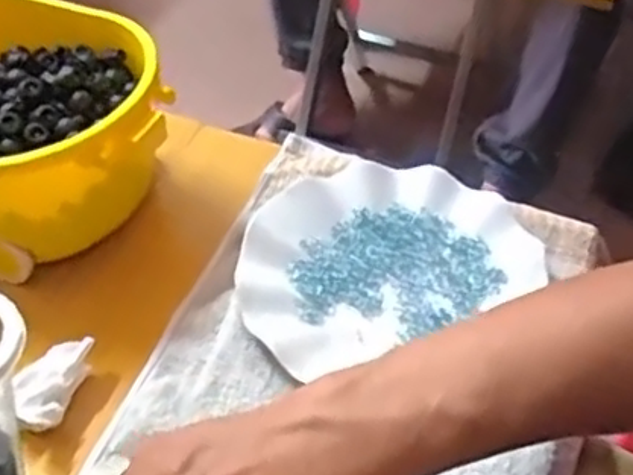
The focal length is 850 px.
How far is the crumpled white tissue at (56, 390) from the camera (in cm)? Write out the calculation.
Edge pixels: (88, 336), (35, 432)
Physical span ≈ 5.9 cm
Apparent span = √((88 − 35)² + (432 − 336)²) = 110 px
Distance from the camera = focal length × physical span / apparent span = 850 × 5.9 / 110 = 45.6 cm
